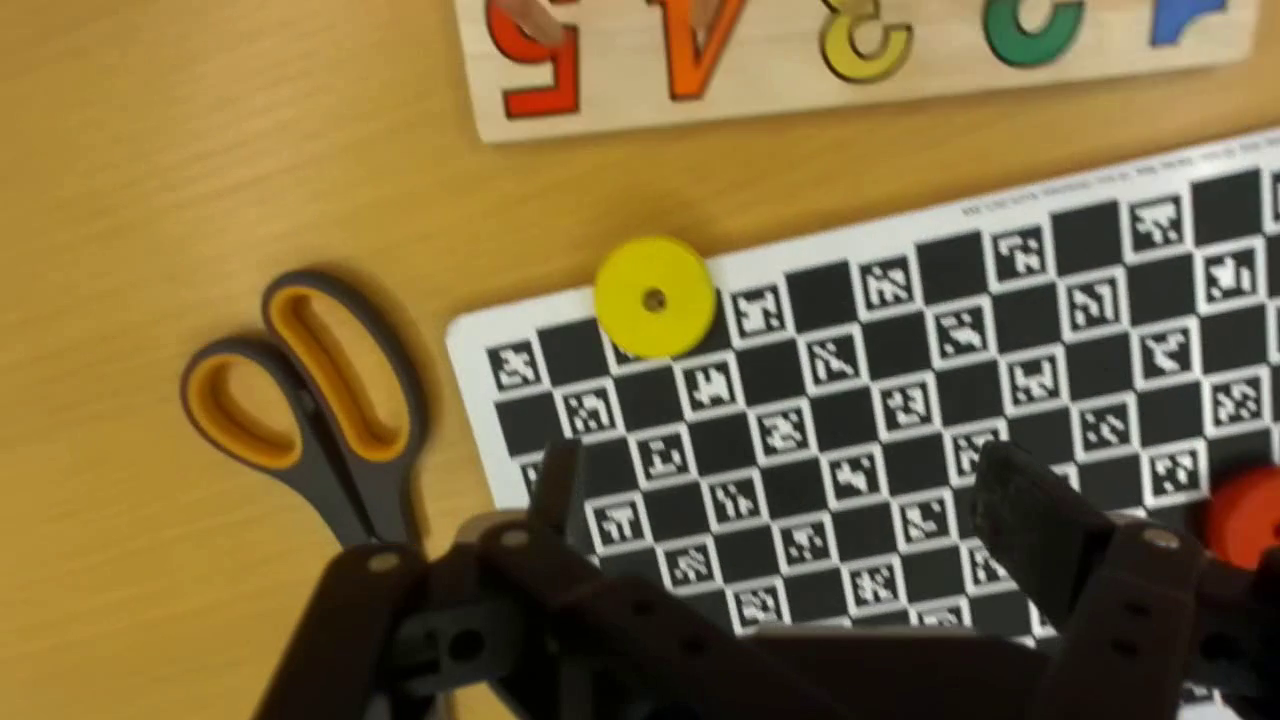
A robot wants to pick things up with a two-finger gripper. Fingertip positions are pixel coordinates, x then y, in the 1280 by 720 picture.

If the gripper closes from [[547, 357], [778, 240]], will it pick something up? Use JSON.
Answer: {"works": true}

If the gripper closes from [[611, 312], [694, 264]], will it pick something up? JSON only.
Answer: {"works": false, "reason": "too_narrow"}

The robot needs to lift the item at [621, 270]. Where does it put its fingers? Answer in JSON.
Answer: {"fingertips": [[562, 276], [748, 311]]}

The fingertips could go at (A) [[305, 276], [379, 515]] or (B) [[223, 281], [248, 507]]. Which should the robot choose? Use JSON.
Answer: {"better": "B", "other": "too_narrow"}

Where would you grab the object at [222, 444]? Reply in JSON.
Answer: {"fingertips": [[270, 491], [405, 291]]}

